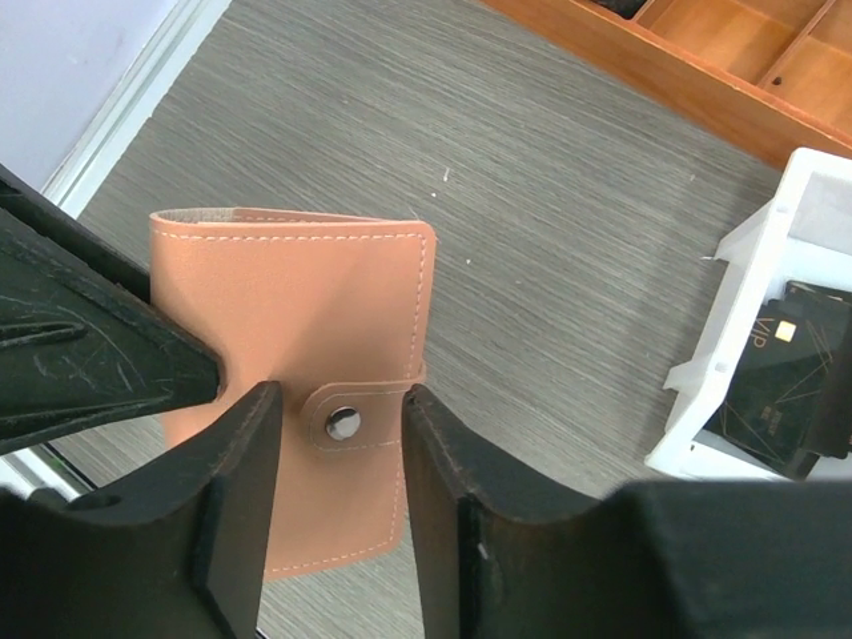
**Tell me how far the end effector's fingertips are from the card holder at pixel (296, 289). I need it in centimeters.**
3.1 centimeters from the fingertips.

**Tell the distance of the fingers tips to the white bin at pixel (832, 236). I need it in centimeters.**
Something like 34.9 centimeters.

